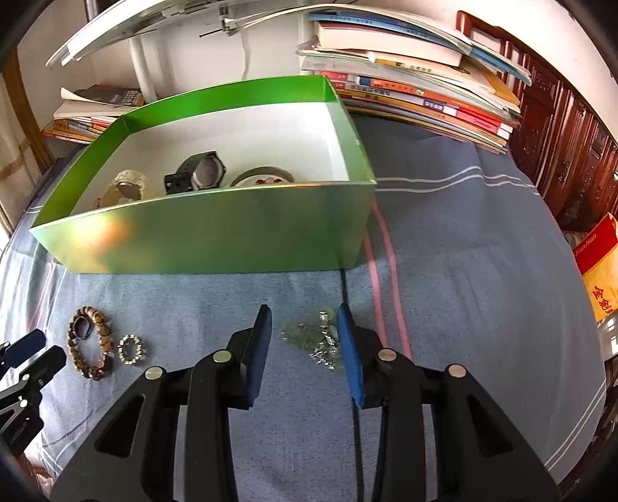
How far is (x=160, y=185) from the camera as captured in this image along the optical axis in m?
0.22

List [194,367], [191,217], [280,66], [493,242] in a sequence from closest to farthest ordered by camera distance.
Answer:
[194,367]
[191,217]
[493,242]
[280,66]

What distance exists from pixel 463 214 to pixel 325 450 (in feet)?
0.69

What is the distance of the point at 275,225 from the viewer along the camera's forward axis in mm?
116

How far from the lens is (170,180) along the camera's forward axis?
13.5cm

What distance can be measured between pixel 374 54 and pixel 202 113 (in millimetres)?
211

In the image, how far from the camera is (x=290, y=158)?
23.1 centimetres

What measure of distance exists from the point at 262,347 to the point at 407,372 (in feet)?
0.18

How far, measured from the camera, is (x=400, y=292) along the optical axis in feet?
0.48

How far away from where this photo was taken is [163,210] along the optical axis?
0.10m

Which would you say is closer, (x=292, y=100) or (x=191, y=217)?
(x=191, y=217)

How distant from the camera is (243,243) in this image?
0.13 metres

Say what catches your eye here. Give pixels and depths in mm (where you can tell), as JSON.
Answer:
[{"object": "dark wooden cabinet", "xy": [560, 162]}, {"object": "black watch", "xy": [205, 172], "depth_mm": 190}, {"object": "beige watch", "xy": [129, 185], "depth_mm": 175}, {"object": "bangle", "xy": [263, 176]}, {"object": "green box", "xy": [213, 232], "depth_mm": 118}, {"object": "black cable", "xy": [357, 444]}]

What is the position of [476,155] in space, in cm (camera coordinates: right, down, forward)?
(20.9, -11.8, 21.9)

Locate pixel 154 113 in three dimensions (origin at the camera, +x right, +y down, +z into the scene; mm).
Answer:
(-192, -175, 219)

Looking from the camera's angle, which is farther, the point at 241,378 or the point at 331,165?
the point at 331,165

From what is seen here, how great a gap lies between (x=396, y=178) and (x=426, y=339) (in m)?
0.15

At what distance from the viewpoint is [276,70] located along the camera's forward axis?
15.84 inches
